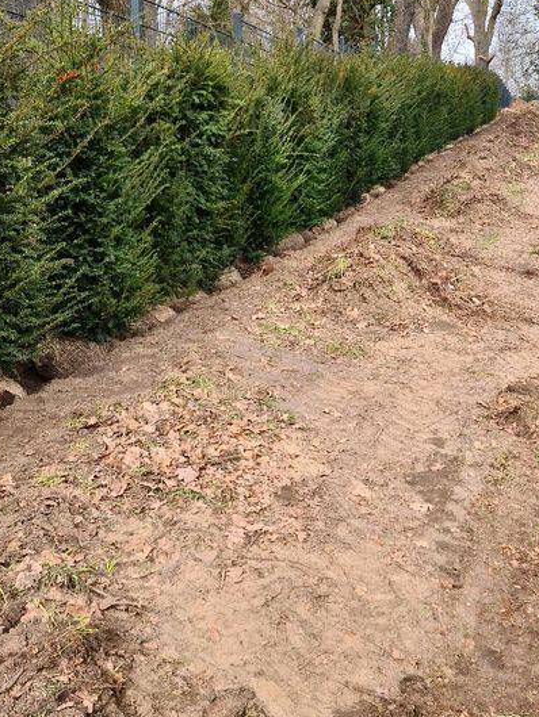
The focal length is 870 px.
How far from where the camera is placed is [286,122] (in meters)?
9.01

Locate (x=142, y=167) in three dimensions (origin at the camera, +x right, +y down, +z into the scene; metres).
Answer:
(-0.89, -1.36, 6.09)

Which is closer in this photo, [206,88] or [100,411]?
[100,411]

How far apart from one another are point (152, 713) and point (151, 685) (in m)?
0.13

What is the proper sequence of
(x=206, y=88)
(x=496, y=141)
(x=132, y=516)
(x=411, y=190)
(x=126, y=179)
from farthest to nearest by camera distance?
(x=496, y=141) → (x=411, y=190) → (x=206, y=88) → (x=126, y=179) → (x=132, y=516)

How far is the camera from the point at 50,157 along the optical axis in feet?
16.7

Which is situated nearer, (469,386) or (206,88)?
(469,386)

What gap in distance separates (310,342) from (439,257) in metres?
2.59

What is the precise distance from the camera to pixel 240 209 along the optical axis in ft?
26.6

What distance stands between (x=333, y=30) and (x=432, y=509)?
11.9m

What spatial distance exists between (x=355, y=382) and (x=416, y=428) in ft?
2.48

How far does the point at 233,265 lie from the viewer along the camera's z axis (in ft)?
27.6

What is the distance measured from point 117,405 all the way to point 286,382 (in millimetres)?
1214

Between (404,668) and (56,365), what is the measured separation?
320 cm

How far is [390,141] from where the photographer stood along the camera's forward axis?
14437mm

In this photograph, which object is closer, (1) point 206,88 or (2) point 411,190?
(1) point 206,88

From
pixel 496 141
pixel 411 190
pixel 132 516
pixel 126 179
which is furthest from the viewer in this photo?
pixel 496 141

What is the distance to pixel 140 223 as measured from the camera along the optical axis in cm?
661

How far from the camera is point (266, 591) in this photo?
11.8ft

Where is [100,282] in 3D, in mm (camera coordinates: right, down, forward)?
(-1121, -522, 5890)

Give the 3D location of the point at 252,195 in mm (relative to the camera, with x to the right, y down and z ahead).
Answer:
(-170, -1608, 8453)

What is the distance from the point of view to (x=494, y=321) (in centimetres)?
731

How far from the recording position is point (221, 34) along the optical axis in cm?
1105
